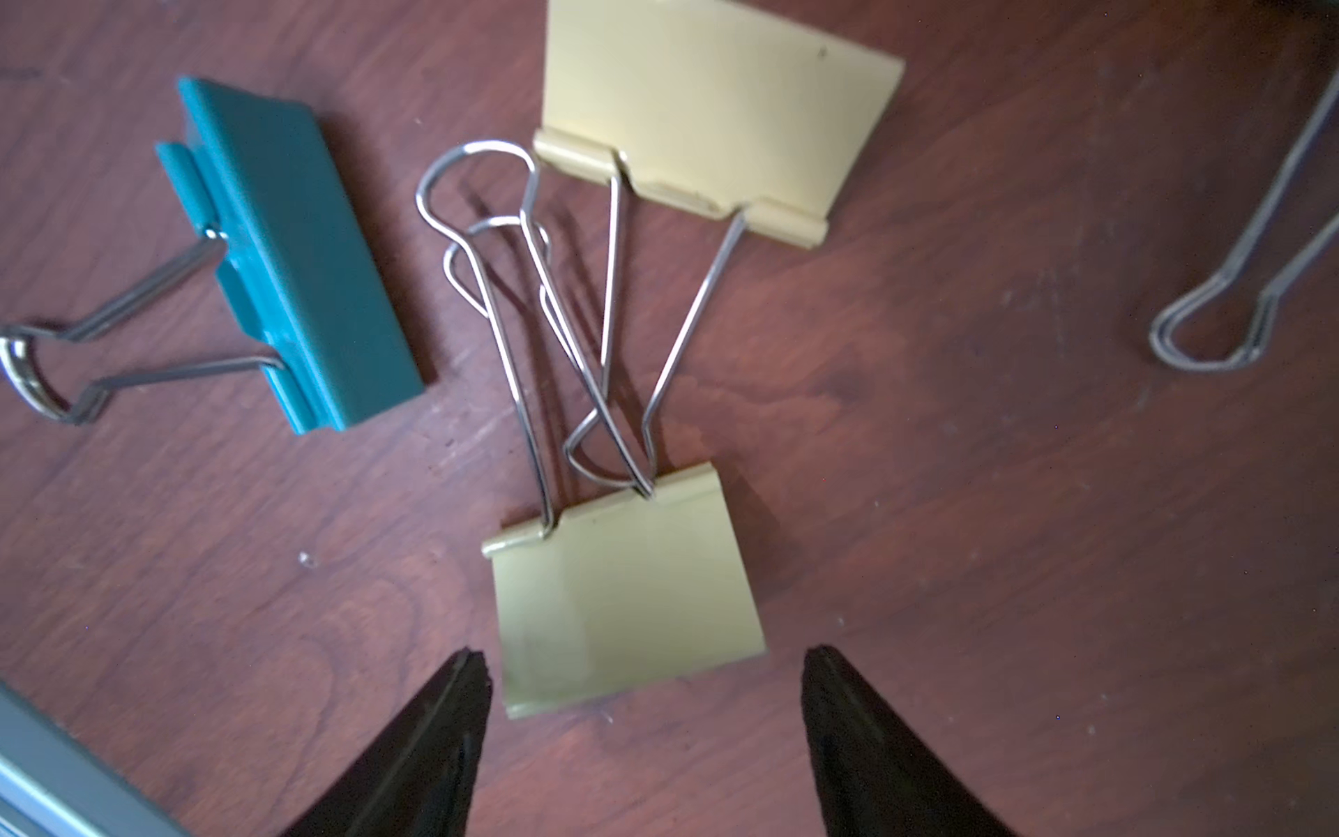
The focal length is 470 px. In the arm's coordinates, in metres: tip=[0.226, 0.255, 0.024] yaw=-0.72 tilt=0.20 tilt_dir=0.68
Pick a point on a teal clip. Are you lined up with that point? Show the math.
Teal clip: at (291, 253)
Going straight down, the gripper lands at: (653, 680)
Offset right in the picture ≈ -0.057 m
Offset up in the picture ≈ 0.077 m
Picture right, in the arm's axes = (cos(yaw), sin(yaw)) = (cos(-0.72), sin(-0.72)) = (0.752, -0.659)
Picture up, in the arm's axes = (-sin(yaw), cos(yaw)) = (0.659, 0.752)
Move = offset right × picture right + offset up × picture up = -0.057 × (0.752, -0.659) + 0.077 × (0.659, 0.752) = (0.008, 0.095) m
Goal = tip + move = (0.226, 0.255) + (0.008, 0.095) = (0.234, 0.350) m
Length of the move = √(0.008² + 0.095²) = 0.095 m
Lined up (within 0.02 m)? 0.095 ≥ 0.02, so no
